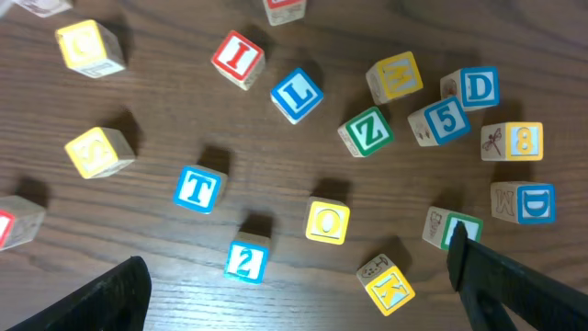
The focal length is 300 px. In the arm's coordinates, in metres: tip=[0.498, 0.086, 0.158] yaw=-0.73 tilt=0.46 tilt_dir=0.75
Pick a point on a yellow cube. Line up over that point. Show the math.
Yellow cube: at (327, 211)
Going straight down, the gripper lands at: (283, 211)
Gap right in the picture ≈ 0.033 m
Gap up in the picture ≈ 0.004 m
Picture right, in the arm's axes = (cos(yaw), sin(yaw)) = (cos(-0.73), sin(-0.73)) = (0.745, -0.667)
Picture up, in the arm's axes = (-sin(yaw), cos(yaw)) = (0.667, 0.745)
Move = gap right × picture right + gap up × picture up = 0.033 × (0.745, -0.667) + 0.004 × (0.667, 0.745) = (0.027, -0.019) m
New position = tip + move = (0.498, 0.086) + (0.027, -0.019) = (0.525, 0.067) m
Distance to move = √(0.027² + (-0.019)²) = 0.033 m
Lined up before the move (within 0.02 m)? 0.033 ≥ 0.02, so no
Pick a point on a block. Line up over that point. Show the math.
Block: at (88, 42)
Going straight down, the gripper lands at: (283, 211)
Gap right in the picture ≈ -0.146 m
Gap up in the picture ≈ 0.127 m
Picture right, in the arm's axes = (cos(yaw), sin(yaw)) = (cos(-0.73), sin(-0.73)) = (0.745, -0.667)
Picture up, in the arm's axes = (-sin(yaw), cos(yaw)) = (0.667, 0.745)
Move = gap right × picture right + gap up × picture up = -0.146 × (0.745, -0.667) + 0.127 × (0.667, 0.745) = (-0.024, 0.192) m
New position = tip + move = (0.498, 0.086) + (-0.024, 0.192) = (0.474, 0.278) m
Distance to move = √((-0.024)² + 0.192²) = 0.193 m
Lined up before the move (within 0.02 m)? 0.193 ≥ 0.02, so no
